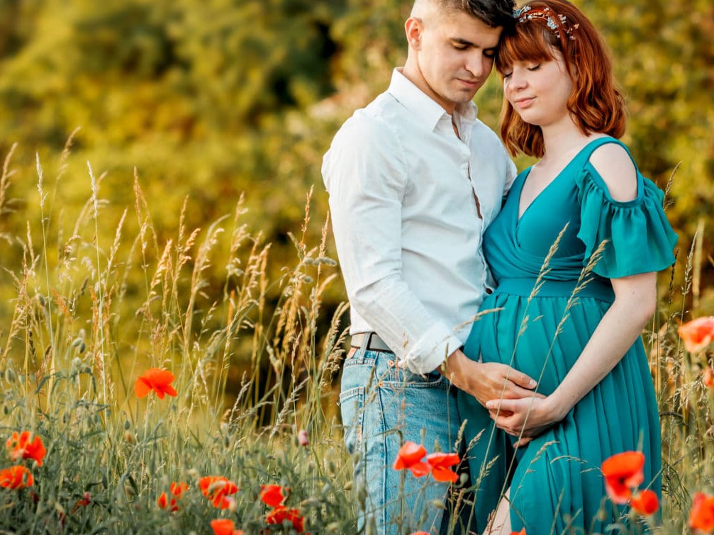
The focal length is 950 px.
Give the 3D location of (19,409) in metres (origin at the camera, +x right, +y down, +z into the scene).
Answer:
(-0.89, 0.37, 2.50)

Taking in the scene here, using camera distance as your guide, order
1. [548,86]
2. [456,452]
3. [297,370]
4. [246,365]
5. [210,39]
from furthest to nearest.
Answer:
[210,39] → [246,365] → [297,370] → [548,86] → [456,452]

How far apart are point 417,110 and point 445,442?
0.86 metres

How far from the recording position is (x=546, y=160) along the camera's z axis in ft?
8.38

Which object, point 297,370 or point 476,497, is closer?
point 476,497

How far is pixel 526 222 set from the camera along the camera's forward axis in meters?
2.43

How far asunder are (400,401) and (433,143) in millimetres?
668

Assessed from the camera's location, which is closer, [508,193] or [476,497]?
[476,497]

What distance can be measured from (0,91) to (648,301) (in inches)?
531

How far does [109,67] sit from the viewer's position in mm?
13316

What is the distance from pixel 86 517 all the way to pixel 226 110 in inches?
410

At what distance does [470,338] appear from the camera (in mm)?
2410

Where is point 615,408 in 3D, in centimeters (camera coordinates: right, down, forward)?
(63, 34, 232)

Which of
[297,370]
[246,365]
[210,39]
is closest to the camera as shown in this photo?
[297,370]

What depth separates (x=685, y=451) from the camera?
2.70 m

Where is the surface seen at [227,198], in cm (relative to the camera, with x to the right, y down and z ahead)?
(-130, -70, 959)

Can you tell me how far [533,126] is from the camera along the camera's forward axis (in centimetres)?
271

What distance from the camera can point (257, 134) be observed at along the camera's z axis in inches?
433

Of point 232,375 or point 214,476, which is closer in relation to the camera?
point 214,476

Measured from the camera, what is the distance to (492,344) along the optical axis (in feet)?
7.78

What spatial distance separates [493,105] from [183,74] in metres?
7.52

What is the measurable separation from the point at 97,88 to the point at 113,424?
11692 millimetres

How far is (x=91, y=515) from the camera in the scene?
2.12 meters
